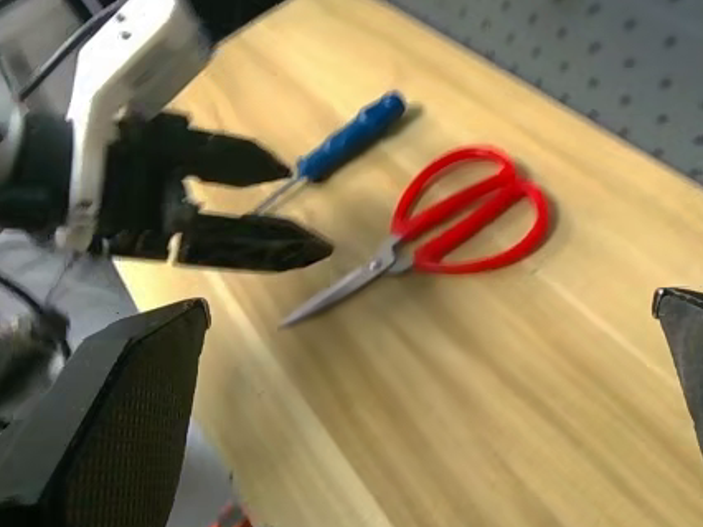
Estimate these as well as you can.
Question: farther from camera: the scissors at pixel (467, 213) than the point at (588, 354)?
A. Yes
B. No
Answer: A. Yes

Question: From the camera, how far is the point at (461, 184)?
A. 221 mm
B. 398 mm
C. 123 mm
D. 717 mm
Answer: B. 398 mm

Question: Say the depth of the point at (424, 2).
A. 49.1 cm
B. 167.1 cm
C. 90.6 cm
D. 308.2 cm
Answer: A. 49.1 cm

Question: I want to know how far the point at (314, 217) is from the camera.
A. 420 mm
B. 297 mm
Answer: A. 420 mm

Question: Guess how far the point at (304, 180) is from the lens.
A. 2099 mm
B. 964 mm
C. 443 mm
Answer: C. 443 mm

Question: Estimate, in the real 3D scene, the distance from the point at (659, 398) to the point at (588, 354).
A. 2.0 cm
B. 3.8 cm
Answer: B. 3.8 cm

